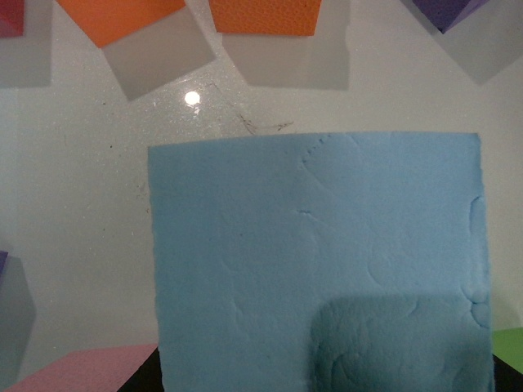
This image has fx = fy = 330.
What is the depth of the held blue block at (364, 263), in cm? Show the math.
Physical span: about 6.0 cm
Endpoints: (155, 273), (488, 258)
Span in the image = sqrt((488 - 155)^2 + (273 - 258)^2) = 333 px
Distance = focal length * physical span / span in the image = 330 * 6.0 / 333 = 5.9 cm
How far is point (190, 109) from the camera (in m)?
0.199
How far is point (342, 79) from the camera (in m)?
0.199
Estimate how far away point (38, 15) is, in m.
0.209
